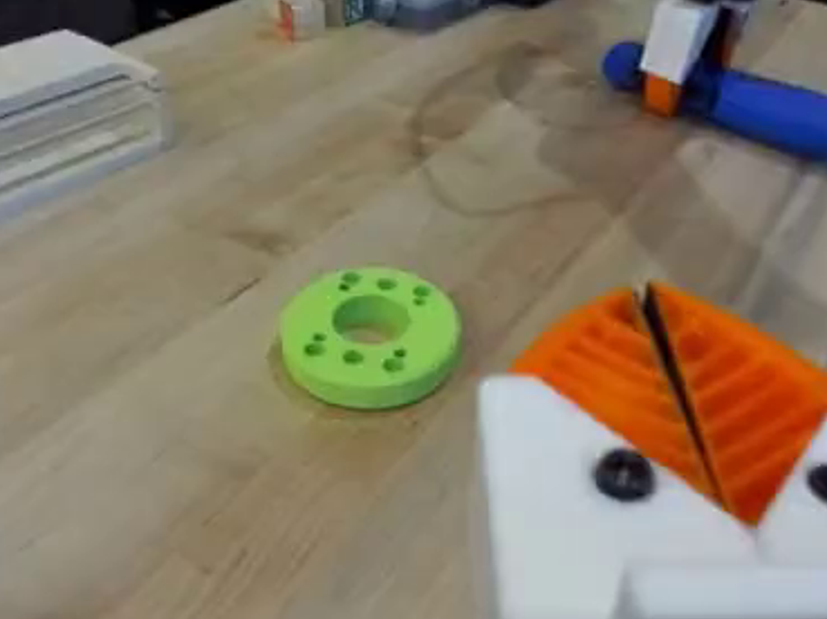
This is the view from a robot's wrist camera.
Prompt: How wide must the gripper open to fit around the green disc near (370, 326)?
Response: Approx. 0.084 m.

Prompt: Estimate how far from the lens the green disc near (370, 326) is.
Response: Approx. 0.418 m.

